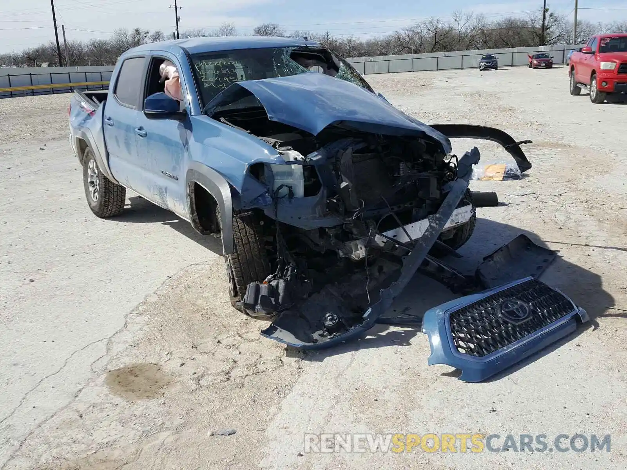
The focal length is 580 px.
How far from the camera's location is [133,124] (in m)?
5.48

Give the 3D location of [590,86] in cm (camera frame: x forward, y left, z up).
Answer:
(1619, -774, 415)

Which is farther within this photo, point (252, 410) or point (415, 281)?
point (415, 281)

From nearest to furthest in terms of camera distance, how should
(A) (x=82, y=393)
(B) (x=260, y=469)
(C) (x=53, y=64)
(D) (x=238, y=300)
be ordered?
(B) (x=260, y=469), (A) (x=82, y=393), (D) (x=238, y=300), (C) (x=53, y=64)

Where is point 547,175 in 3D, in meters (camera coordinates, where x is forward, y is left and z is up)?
(8.23, -3.32, 0.84)

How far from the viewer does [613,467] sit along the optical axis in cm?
260

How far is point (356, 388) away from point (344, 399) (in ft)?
0.44

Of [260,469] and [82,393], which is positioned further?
[82,393]

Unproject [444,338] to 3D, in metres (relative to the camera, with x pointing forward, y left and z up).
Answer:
(3.46, -0.78, -0.62)

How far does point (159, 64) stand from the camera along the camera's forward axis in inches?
212

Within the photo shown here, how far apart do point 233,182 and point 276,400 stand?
1451 millimetres

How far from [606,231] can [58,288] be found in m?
5.24

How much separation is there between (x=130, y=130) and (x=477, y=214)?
12.8 feet

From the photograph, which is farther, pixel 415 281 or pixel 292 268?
pixel 415 281

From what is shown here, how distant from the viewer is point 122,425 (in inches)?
123

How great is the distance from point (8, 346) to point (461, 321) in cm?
309

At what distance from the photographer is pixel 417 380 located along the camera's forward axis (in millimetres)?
3385

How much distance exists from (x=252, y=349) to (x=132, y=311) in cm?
121

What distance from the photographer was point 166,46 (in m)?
5.35

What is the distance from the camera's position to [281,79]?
468 centimetres

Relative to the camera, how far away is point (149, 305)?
15.2ft

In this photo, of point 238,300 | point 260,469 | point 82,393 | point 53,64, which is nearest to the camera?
point 260,469

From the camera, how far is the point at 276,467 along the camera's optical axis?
2734 millimetres
